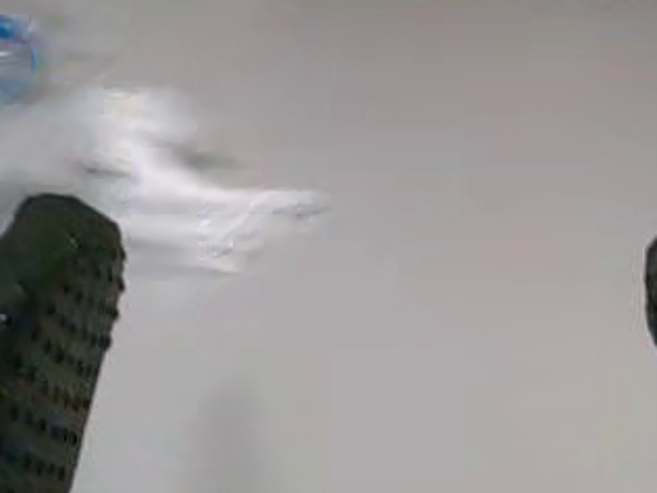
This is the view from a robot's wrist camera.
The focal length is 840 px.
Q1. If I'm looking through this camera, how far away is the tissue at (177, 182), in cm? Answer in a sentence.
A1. The range from the camera to the tissue at (177, 182) is 41.0 centimetres.

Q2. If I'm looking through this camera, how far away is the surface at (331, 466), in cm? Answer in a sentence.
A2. The range from the camera to the surface at (331, 466) is 30.1 centimetres.

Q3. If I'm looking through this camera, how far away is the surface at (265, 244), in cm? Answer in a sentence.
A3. The range from the camera to the surface at (265, 244) is 41.3 centimetres.

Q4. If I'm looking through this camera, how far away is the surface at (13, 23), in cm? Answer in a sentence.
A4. The range from the camera to the surface at (13, 23) is 49.2 centimetres.

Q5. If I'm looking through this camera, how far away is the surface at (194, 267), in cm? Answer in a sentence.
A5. The range from the camera to the surface at (194, 267) is 39.7 centimetres.

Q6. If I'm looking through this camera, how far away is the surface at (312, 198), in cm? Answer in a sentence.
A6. The range from the camera to the surface at (312, 198) is 44.9 centimetres.

